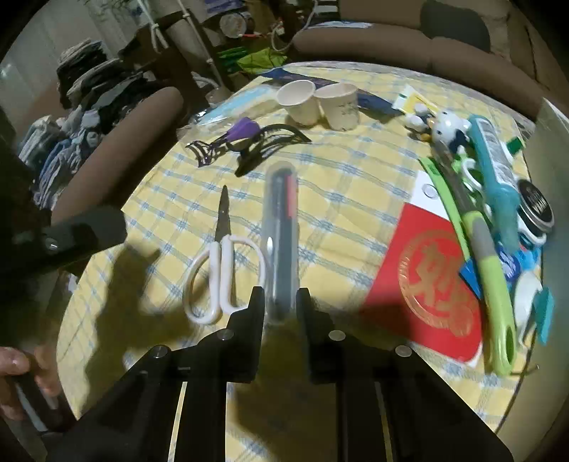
(1) What's the range from the camera to the point at (447, 314) in inches? Answer in JSON.
Solution: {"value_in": 4.2}
(2) Give me the depth of the point at (351, 70). (Unit: inches) Answer in JSON.
Solution: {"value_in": 12.2}
(3) Tell me which of the point at (183, 90) and the point at (155, 274) sits nearer to the lens. Answer in JSON.
Solution: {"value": "point at (155, 274)"}
